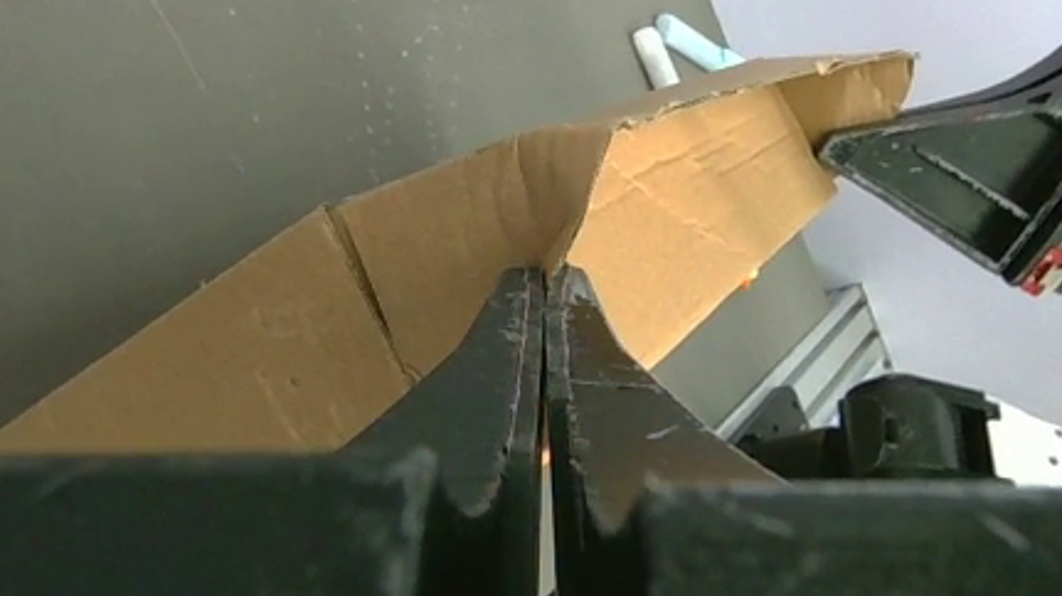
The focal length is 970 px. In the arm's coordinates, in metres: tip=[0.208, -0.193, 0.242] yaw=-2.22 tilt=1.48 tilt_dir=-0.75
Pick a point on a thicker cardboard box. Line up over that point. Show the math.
Thicker cardboard box: pixel (321, 373)
Going straight down, the gripper lands at: (386, 347)
Gap right in the picture ≈ -0.002 m
Gap up in the picture ≈ -0.002 m
Picture right, in the arm's axes = (cos(yaw), sin(yaw)) = (cos(-2.22), sin(-2.22)) = (-0.605, -0.797)
Picture up, in the arm's axes = (-sin(yaw), cos(yaw)) = (0.797, -0.605)
Move = gap right × picture right + gap up × picture up = -0.002 × (-0.605, -0.797) + (-0.002) × (0.797, -0.605) = (0.000, 0.003) m
Target = tip + move = (0.208, -0.193) + (0.000, 0.003) = (0.208, -0.190) m
Length of the move = √(0.000² + 0.003²) = 0.003 m
Lined up to begin with (within 0.02 m)? 0.003 < 0.02, so yes
